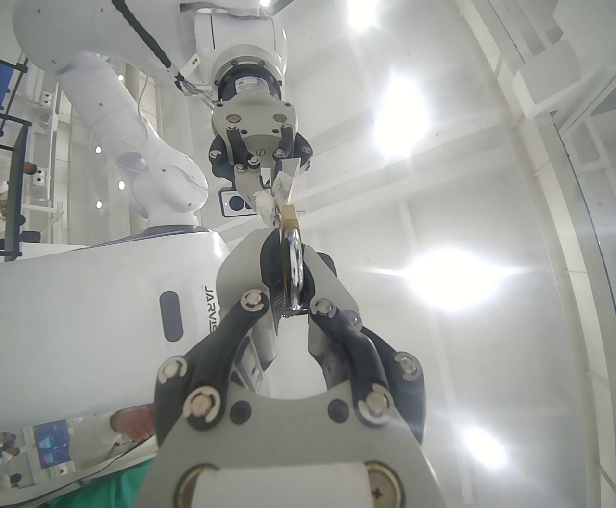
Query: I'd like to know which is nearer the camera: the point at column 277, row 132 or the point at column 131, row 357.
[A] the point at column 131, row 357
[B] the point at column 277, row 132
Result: B
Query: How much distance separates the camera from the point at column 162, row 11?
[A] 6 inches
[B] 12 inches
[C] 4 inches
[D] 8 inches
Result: D
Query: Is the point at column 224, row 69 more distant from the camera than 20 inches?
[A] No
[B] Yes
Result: A
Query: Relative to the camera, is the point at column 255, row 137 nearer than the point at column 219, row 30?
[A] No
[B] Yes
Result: B
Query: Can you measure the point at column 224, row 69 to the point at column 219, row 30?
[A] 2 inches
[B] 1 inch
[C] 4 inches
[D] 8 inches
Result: A
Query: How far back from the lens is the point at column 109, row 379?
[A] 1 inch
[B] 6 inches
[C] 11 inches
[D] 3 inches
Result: C
